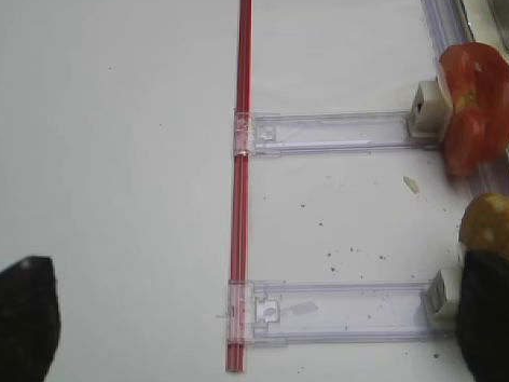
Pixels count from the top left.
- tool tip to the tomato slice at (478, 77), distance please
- About 29.2 centimetres.
